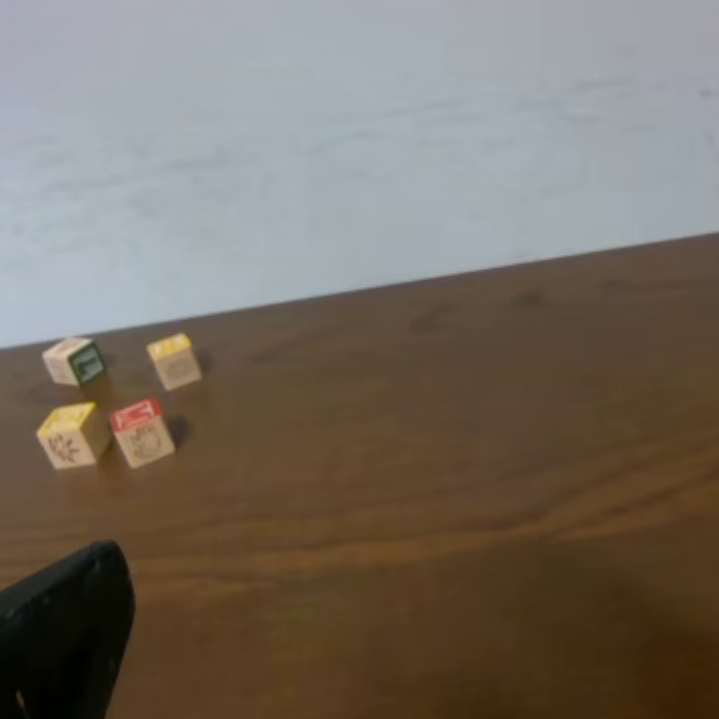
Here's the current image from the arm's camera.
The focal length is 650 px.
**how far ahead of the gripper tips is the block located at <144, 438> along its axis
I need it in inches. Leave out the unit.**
11.1

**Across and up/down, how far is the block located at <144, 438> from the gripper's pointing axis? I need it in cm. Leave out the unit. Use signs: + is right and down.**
[-19.0, 14.9]

